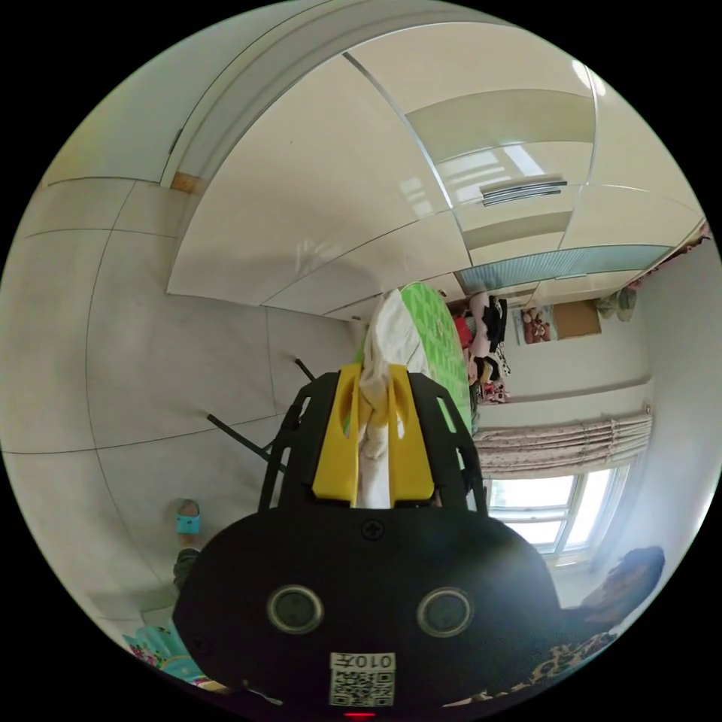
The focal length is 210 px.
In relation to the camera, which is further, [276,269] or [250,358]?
[250,358]

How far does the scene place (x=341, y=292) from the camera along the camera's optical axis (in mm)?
1105

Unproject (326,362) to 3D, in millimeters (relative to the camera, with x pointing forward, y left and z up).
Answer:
(1598, 282, 46)

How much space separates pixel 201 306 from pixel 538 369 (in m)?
3.274

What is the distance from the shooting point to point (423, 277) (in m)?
1.026

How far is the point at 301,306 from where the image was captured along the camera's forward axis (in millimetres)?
1226

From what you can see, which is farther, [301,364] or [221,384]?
[301,364]

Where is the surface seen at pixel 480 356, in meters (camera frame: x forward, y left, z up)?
(1.454, -0.886, 0.091)

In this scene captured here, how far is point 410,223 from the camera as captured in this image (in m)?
0.564

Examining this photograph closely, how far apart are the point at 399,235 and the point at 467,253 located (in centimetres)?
37.7

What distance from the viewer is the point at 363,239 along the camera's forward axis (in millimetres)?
631

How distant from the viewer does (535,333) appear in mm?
2111

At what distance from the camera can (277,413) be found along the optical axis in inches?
47.60

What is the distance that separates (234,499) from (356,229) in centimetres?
136.5

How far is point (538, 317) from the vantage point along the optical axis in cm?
205.5

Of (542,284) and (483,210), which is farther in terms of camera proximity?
(542,284)

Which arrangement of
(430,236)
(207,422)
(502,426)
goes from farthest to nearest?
(502,426) > (207,422) > (430,236)

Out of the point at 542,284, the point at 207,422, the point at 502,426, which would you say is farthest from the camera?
the point at 502,426

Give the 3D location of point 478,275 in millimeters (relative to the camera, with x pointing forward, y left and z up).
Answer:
(1049, -665, 534)

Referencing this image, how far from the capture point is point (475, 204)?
0.459 metres

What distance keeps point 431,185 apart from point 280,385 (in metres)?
1.234

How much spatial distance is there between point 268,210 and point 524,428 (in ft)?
9.850

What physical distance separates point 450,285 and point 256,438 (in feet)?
4.789
